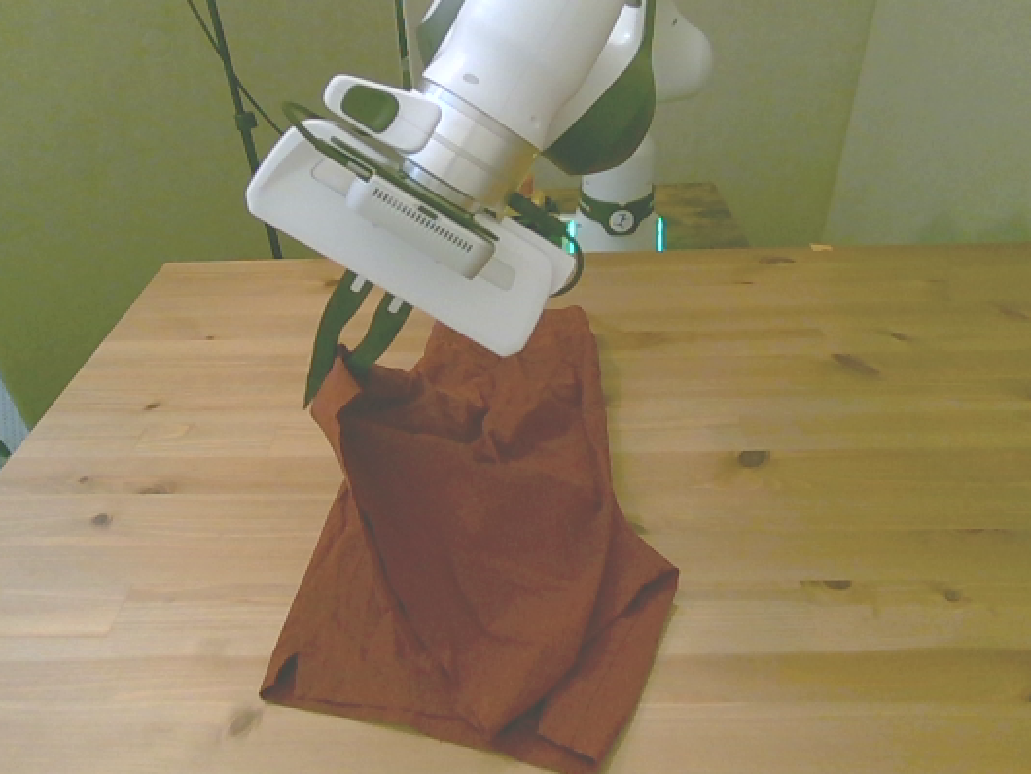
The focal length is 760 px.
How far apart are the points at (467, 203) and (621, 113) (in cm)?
14.4
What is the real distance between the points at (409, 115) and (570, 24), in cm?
10.6
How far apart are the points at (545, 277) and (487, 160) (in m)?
0.087
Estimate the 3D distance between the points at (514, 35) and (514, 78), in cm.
2.3
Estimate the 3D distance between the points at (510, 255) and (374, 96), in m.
0.127
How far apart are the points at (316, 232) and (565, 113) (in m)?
0.192
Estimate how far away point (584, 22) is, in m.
0.436
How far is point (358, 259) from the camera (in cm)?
47.8
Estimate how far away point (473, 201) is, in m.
0.455
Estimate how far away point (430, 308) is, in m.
0.489
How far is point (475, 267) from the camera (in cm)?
48.7
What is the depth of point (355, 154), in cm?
45.6
